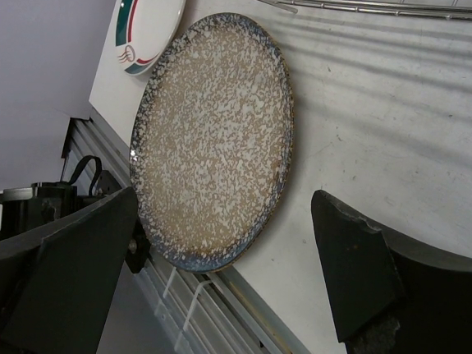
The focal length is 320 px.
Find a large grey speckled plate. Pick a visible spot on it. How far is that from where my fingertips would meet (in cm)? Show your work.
Where the fingertips would meet: pixel (223, 197), depth: about 14.9 cm
Large grey speckled plate: pixel (210, 154), depth: about 34.4 cm
Forward = object depth - fingertip depth = 34.4 - 14.9 = 19.5 cm
Right of the fingertips: about -2.2 cm
Down from the fingertips: about -2.4 cm
Distance = sqrt(forward^2 + right^2 + down^2) = sqrt(19.5^2 + (-2.2)^2 + (-2.4)^2) = 19.8 cm
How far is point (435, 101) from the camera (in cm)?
20.2
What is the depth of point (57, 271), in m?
0.084
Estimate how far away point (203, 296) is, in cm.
34.6
